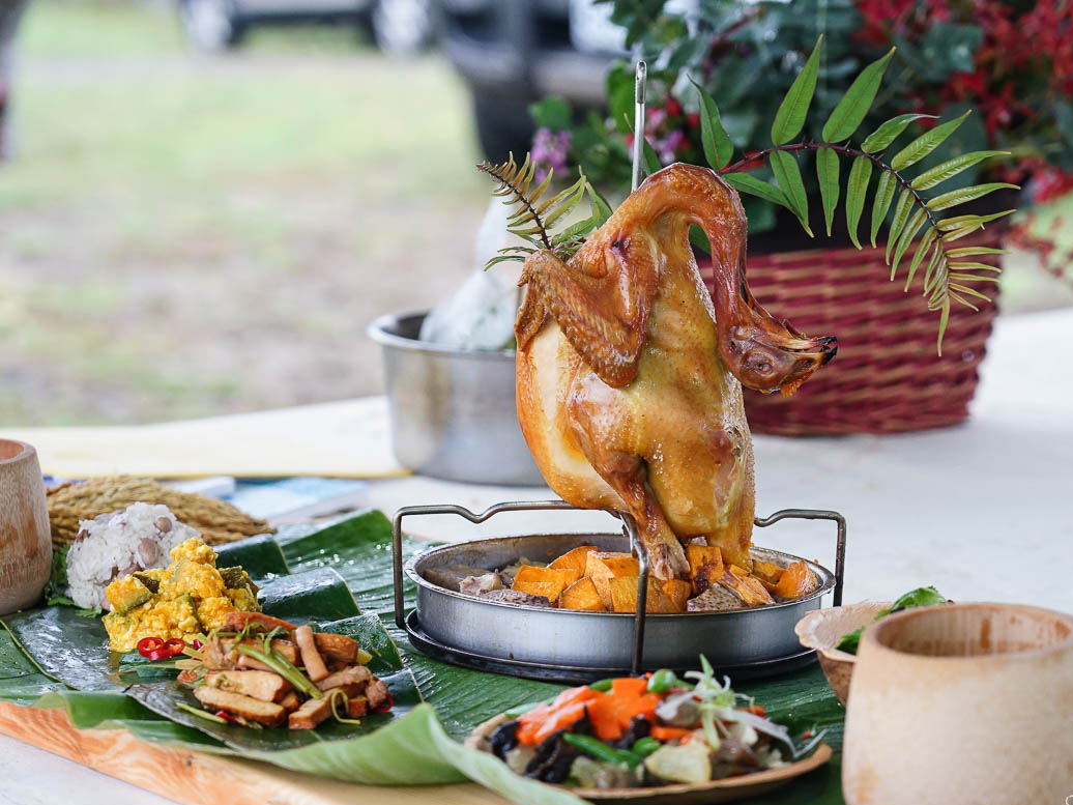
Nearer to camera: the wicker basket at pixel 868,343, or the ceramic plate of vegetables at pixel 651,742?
The ceramic plate of vegetables.
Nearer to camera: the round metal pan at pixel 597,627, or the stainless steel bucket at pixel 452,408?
The round metal pan.
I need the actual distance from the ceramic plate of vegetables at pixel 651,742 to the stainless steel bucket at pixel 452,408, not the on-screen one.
74.9 cm.
